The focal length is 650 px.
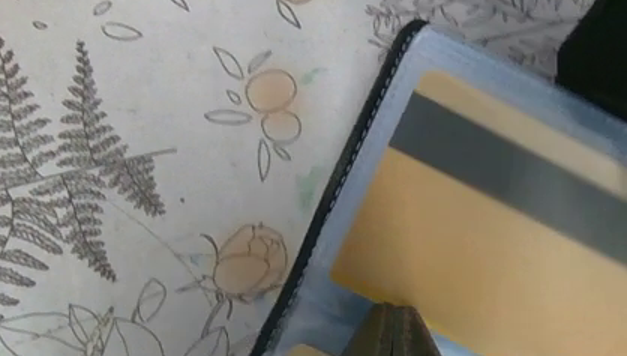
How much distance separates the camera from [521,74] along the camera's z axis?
0.151 meters

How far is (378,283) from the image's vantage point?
0.500 ft

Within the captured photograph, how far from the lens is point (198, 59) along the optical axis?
0.174 metres

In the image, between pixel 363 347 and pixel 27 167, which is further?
pixel 27 167

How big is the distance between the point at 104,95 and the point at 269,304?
0.067 m

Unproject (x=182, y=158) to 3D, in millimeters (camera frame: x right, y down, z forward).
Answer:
(-32, -4, 167)

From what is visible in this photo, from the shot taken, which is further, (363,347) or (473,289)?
(473,289)

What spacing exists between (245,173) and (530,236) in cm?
7.2

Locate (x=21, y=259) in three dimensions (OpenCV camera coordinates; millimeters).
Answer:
(-69, 20, 163)

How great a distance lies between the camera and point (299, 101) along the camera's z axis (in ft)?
0.557

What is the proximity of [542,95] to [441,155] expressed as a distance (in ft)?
0.091

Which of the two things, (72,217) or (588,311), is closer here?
(588,311)

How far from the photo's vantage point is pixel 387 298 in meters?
0.152

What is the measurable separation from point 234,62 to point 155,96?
0.071ft

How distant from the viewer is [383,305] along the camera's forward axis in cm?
14.2

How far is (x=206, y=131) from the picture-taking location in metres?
0.169

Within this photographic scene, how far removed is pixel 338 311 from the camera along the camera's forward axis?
0.153 metres

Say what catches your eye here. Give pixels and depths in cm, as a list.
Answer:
- black card holder [366, 194]: 15.4 cm
- tan card [545, 271]: 14.6 cm
